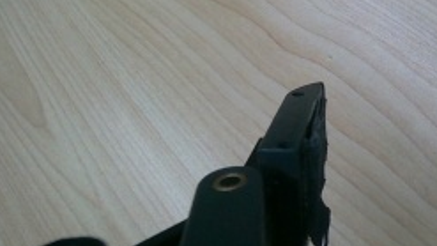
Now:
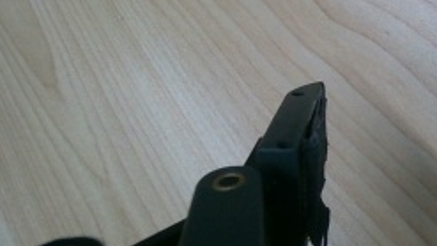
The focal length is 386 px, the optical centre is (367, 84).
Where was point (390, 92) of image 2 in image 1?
[335, 105]
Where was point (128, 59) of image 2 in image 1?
[110, 97]
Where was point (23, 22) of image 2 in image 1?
[11, 72]
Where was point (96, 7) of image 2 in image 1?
[78, 55]
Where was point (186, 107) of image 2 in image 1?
[165, 132]
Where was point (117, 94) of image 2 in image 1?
[103, 128]
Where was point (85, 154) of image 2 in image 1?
[77, 182]
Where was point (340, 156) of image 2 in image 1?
hidden
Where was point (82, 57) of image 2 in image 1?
[68, 99]
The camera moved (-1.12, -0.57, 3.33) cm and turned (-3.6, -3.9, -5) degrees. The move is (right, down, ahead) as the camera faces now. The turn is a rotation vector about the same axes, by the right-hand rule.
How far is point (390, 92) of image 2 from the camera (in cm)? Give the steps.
In image 1: (335, 105)
Lens distortion: small
With the camera's turn undone = (335, 105) rotated by (3.6, 3.9, 5) degrees = (361, 79)
Shift in x = 361 - 390 = -29 px
Pixels from centre = 361 - 367 = -6 px
Depth = (focal length · move right - pixels from centre · move ahead) / shift = (386 · (-1.12) - (-6) · 3.33) / (-29) = (-432.32 - (-19.98)) / (-29) = -412.34 / (-29) = 14.2 cm
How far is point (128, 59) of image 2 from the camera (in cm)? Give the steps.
In image 1: (110, 97)
Lens distortion: small
With the camera's turn undone = (110, 97) rotated by (3.6, 3.9, 5) degrees = (147, 52)
Shift in x = 147 - 128 = 19 px
Pixels from centre = 147 - 367 = -220 px
Depth = (focal length · move right - pixels from centre · move ahead) / shift = (386 · (-1.12) - (-220) · 3.33) / 19 = (-432.32 - (-732.6)) / 19 = 300.28 / 19 = 15.8 cm
